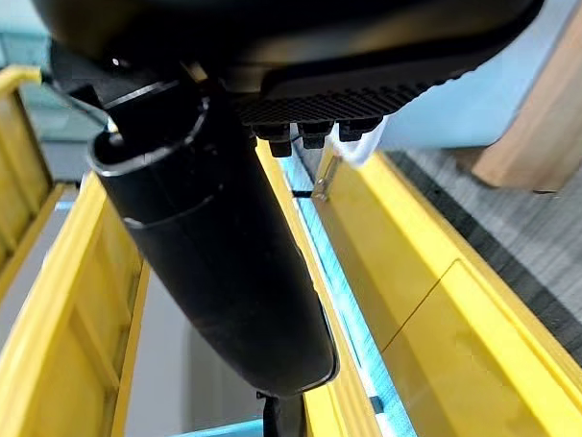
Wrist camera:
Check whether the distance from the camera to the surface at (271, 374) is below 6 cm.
no
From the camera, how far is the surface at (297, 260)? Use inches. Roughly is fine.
3
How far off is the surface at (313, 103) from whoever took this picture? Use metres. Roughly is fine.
0.07
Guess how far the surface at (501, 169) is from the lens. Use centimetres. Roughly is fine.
61
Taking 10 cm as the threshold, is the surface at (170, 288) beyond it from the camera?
no
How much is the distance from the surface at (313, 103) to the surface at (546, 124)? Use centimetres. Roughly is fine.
69
